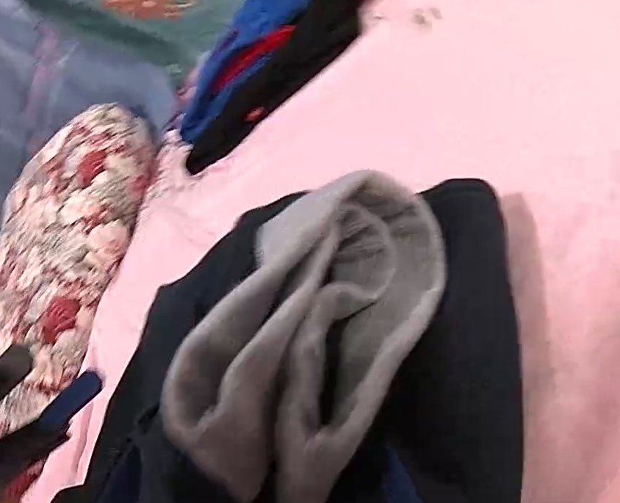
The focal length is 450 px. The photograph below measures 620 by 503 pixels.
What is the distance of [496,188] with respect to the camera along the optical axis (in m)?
0.197

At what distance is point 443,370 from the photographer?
5.03 inches

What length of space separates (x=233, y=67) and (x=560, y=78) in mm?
380

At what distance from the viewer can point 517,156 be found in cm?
19.7

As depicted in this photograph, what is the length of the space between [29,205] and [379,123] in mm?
808

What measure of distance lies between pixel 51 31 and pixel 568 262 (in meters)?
0.884

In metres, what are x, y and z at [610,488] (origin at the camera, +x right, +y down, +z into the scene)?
(0.082, 0.057, 0.087)

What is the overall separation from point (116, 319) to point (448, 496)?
0.553 meters

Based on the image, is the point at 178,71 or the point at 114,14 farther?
the point at 178,71

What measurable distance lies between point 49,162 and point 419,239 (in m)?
0.831

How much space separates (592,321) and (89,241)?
694 mm

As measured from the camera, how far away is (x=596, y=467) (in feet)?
0.310

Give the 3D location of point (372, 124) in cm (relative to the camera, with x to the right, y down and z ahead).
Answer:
(4.6, -9.2, 31.4)

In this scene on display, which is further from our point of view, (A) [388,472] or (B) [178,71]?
(B) [178,71]

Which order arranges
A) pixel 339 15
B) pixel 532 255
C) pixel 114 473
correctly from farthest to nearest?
pixel 339 15 → pixel 532 255 → pixel 114 473

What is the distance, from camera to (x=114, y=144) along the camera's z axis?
2.417ft

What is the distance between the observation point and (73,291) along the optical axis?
2.024 ft

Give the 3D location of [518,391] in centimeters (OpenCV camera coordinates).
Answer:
(6.1, 3.7, 11.6)

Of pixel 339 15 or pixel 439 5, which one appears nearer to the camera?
pixel 439 5

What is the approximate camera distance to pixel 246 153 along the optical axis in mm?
475

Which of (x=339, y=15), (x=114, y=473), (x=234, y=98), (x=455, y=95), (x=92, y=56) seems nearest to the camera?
(x=114, y=473)

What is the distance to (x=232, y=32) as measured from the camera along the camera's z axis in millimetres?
502

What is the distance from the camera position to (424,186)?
0.777 feet
